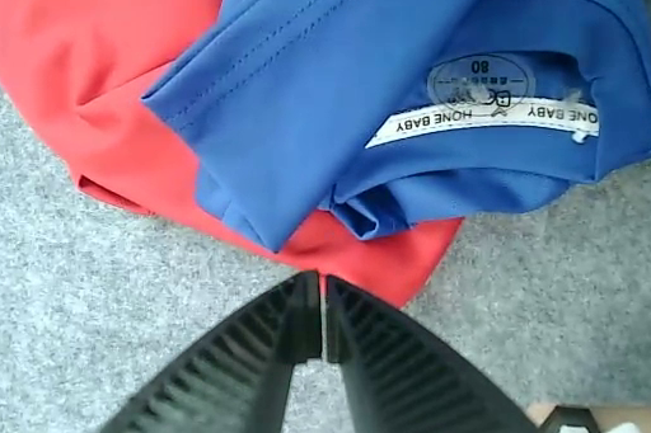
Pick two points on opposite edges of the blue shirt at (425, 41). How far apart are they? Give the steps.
Real size: about 16.3 cm
Opposite edges: (153, 89), (643, 4)
Size in the image = sqrt((643 - 153)^2 + (89 - 4)^2) = 497 px
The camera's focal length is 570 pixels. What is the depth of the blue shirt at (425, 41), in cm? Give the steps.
Distance from the camera = focal length * real size / size in the image = 570 * 16.3 / 497 = 18.7 cm
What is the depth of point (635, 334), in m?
0.225
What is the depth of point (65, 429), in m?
0.284
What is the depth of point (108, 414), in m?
0.278
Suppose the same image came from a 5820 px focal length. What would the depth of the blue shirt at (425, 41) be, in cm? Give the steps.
Distance from the camera = focal length * real size / size in the image = 5820 * 16.3 / 497 = 190.9 cm
